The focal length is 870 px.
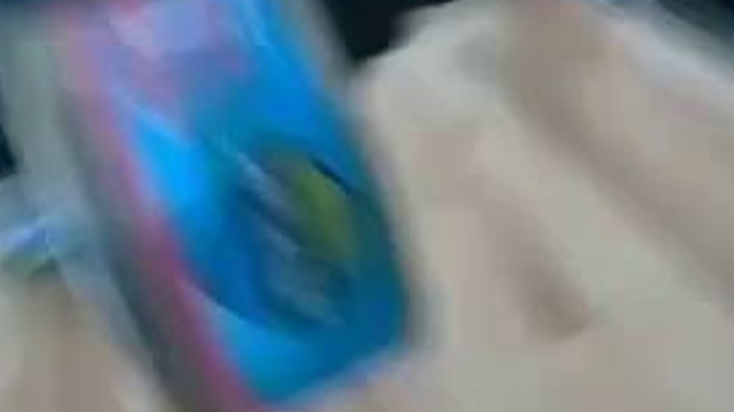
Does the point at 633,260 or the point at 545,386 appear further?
the point at 633,260

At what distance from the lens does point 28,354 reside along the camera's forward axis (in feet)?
1.284

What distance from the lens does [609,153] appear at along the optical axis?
0.409m

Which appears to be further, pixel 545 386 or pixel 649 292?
pixel 649 292

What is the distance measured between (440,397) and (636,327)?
2.83 inches

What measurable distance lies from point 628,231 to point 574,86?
0.134 metres

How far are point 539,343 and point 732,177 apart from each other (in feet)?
0.389

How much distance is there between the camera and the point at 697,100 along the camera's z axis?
1.401ft

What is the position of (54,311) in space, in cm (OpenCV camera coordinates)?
(-15.6, 5.2, 41.8)

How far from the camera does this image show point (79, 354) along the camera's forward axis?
380 mm

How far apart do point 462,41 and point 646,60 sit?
4.94 inches

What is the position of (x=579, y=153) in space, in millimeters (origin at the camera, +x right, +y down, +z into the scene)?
(96, -22, 413)

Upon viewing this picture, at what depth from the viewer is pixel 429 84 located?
0.523 m

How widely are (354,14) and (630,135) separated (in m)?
0.229

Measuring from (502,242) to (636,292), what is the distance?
0.065 meters

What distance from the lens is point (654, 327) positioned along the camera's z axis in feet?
1.002

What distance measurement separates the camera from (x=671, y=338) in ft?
0.984

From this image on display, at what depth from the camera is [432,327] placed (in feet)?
1.097

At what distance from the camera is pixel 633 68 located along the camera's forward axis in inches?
18.50

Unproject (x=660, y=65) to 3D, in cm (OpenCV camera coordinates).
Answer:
(14.6, -6.9, 46.5)
